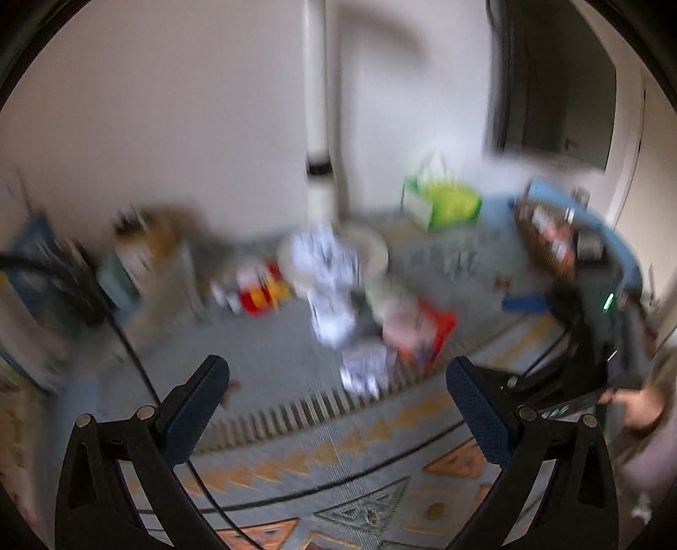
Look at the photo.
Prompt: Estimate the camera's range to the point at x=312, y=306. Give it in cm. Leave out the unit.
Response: 30.1

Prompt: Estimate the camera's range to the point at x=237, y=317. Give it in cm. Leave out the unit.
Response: 30.2

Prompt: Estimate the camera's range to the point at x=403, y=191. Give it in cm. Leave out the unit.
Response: 44.4

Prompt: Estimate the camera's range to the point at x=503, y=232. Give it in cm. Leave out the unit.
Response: 42.7

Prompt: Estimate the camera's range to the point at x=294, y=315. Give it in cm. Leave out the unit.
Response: 30.4

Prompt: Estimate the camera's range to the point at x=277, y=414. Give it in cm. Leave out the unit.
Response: 21.8

